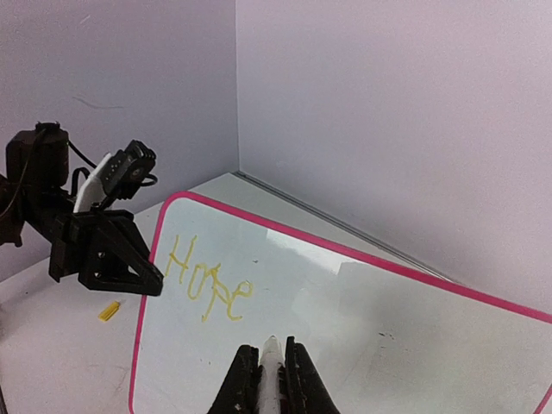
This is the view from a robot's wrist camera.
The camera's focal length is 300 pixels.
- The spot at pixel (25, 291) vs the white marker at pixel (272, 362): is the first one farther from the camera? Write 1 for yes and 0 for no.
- 1
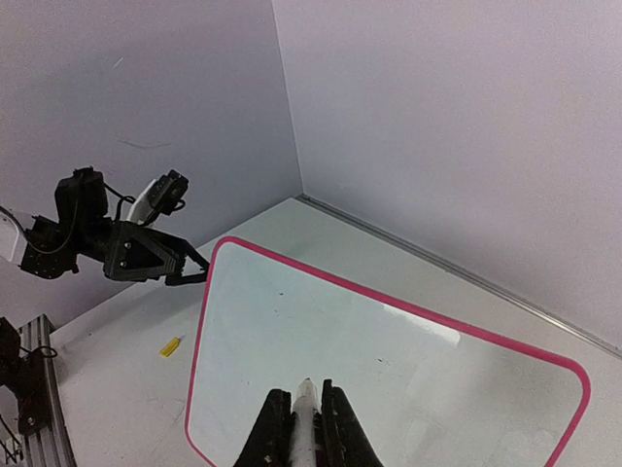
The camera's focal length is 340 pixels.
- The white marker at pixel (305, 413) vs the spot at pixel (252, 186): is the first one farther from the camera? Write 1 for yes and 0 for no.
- 0
